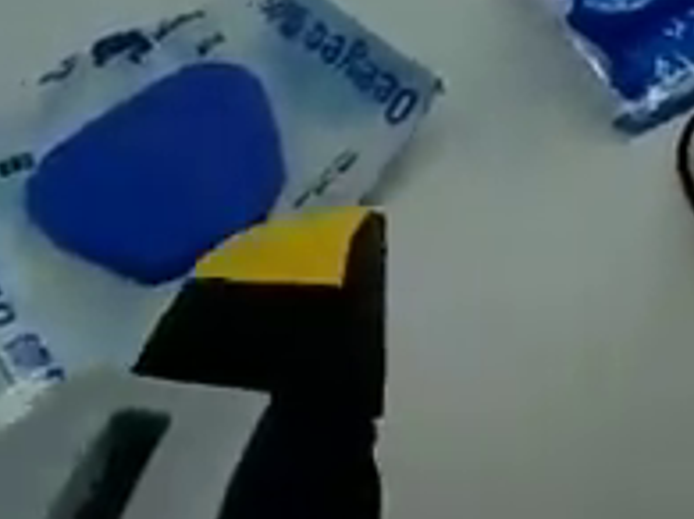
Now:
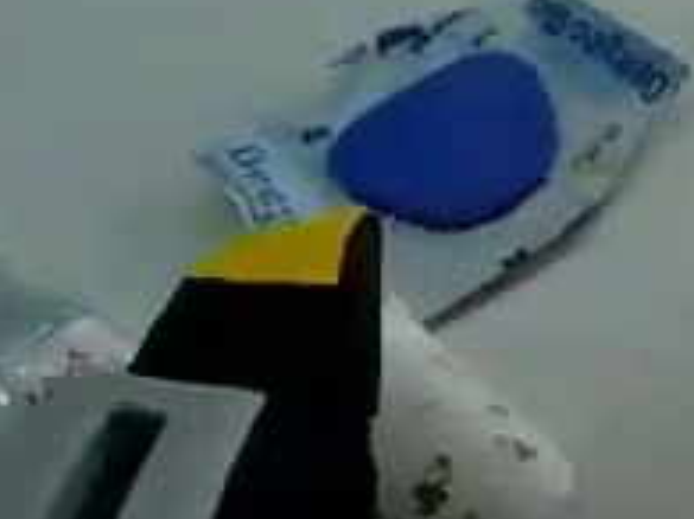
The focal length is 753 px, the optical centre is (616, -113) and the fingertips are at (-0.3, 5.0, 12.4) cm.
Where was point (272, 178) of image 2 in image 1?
out of view
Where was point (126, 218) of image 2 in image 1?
out of view
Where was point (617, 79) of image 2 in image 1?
[359, 96]
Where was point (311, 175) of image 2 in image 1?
[6, 214]
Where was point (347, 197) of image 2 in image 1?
[47, 237]
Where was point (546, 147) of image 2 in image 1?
[268, 179]
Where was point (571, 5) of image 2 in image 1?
[310, 3]
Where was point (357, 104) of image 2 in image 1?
[64, 127]
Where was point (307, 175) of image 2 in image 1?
[1, 214]
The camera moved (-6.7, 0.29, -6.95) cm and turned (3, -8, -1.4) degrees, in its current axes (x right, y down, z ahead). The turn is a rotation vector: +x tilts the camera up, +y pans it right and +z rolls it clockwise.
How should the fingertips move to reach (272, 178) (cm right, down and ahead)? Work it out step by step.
In image 1: out of view, so can't triangulate
Estimated depth ≈ 25.6 cm
Right of the camera ≈ -13.5 cm
Down from the camera ≈ 11.4 cm
From the fingertips = (right, down, depth) - fingertips = (-13.5, 11.4, 25.6) - (-0.3, 5.0, 12.4) = (-13.2, 6.4, 13.2) cm
If I closed now, would that point be between the fingertips? no
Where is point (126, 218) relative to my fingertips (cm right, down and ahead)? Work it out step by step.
In image 1: out of view, so can't triangulate
Estimated depth ≈ 23.5 cm
Right of the camera ≈ -19.9 cm
Down from the camera ≈ 13.4 cm
From the fingertips = (right, down, depth) - fingertips = (-19.9, 13.4, 23.5) - (-0.3, 5.0, 12.4) = (-19.6, 8.4, 11.1) cm
If I closed now, would that point be between the fingertips? no
